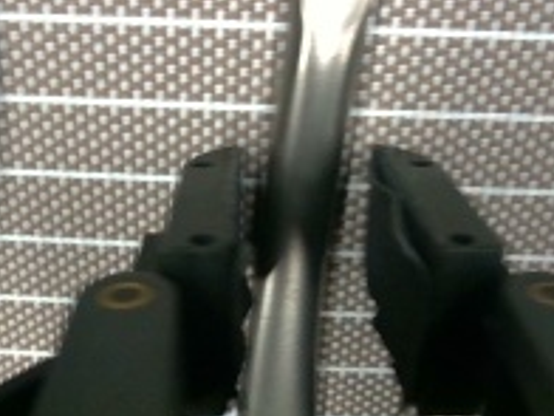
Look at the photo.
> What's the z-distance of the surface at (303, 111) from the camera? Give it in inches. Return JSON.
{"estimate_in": 3.9}
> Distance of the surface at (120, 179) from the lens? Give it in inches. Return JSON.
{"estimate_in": 4.2}
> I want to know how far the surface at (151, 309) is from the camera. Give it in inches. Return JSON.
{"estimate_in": 2.7}
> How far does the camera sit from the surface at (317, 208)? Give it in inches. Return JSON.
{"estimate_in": 3.9}
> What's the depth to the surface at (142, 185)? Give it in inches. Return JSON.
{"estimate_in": 4.2}
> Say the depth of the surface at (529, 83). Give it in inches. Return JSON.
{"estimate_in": 4.0}
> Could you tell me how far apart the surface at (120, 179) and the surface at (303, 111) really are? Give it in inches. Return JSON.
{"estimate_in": 1.3}
